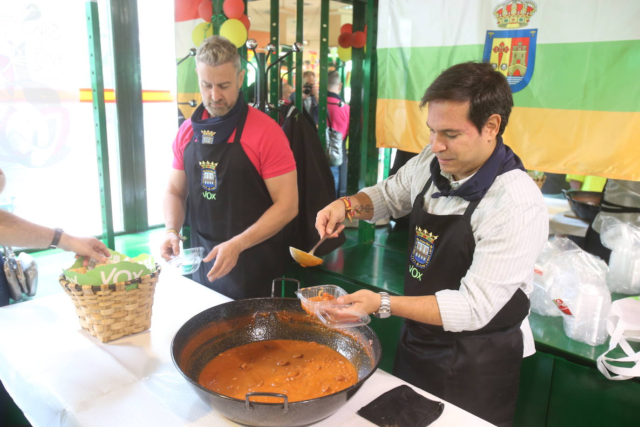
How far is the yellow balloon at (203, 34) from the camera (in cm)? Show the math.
Opposite edges: (192, 40), (211, 23)
Physical size ≈ 16.8 cm
Apparent size = sqrt((211 - 192)^2 + (40 - 23)^2) = 25 px
Focal length ≈ 480 px
Distance = focal length * physical size / apparent size = 480 * 16.8 / 25 = 322.6 cm
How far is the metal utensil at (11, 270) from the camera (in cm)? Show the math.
Opposite edges: (7, 247), (21, 301)
Physical size ≈ 26.0 cm
Apparent size = sqrt((21 - 7)^2 + (301 - 247)^2) = 56 px
Distance = focal length * physical size / apparent size = 480 * 26.0 / 56 = 222.9 cm
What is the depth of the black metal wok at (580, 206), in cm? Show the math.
Opposite edges: (564, 194), (602, 194)
Physical size ≈ 27.7 cm
Apparent size = 602 - 564 = 38 px
Distance = focal length * physical size / apparent size = 480 * 27.7 / 38 = 349.9 cm
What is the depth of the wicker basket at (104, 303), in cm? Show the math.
Opposite edges: (59, 280), (158, 280)
Physical size ≈ 32.8 cm
Apparent size = 158 - 59 = 99 px
Distance = focal length * physical size / apparent size = 480 * 32.8 / 99 = 159.0 cm
